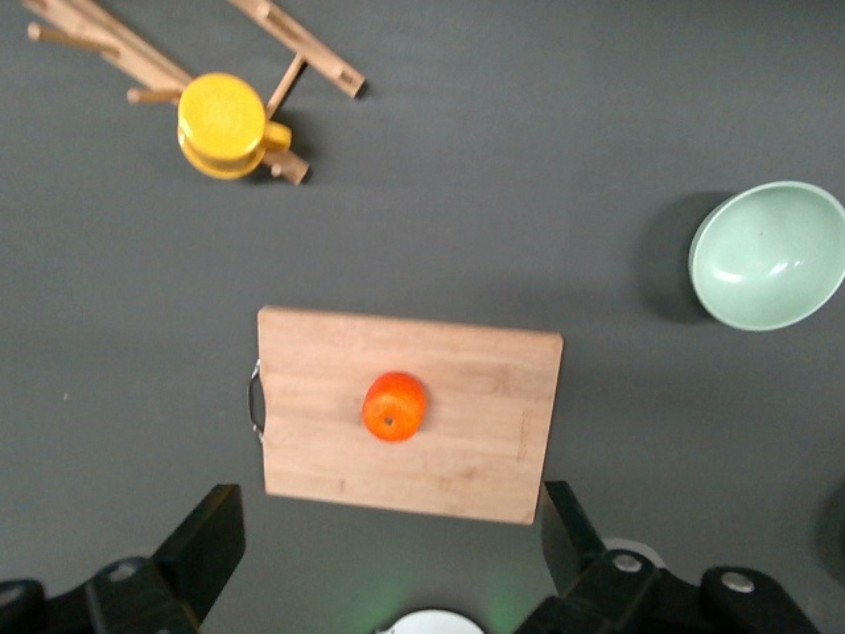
remaining gripper advance to the cutting board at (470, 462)? (in inches)
approximately 16.5 inches

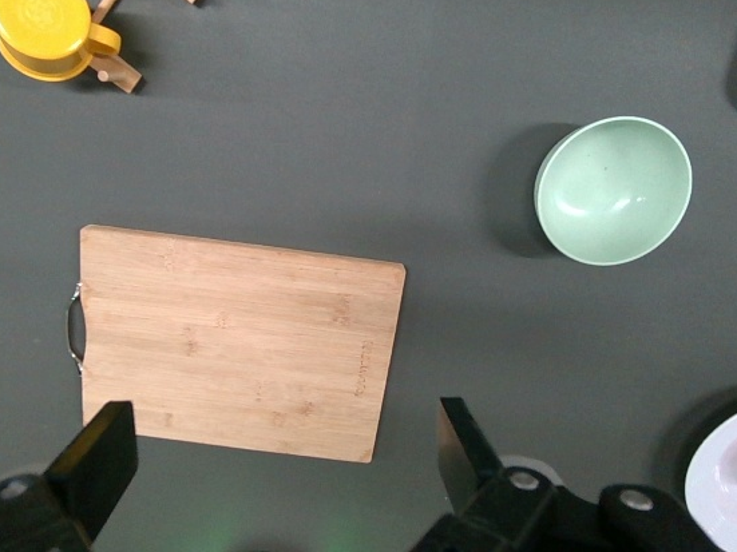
remaining gripper advance to the cutting board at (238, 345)? (in inches)
approximately 15.0 inches

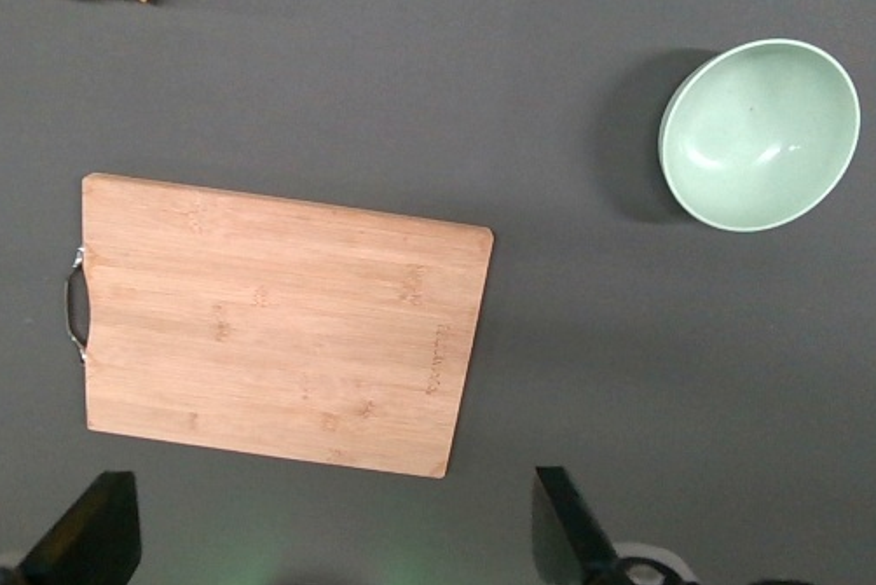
remaining gripper advance to the cutting board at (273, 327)? (in inches)
approximately 16.1 inches

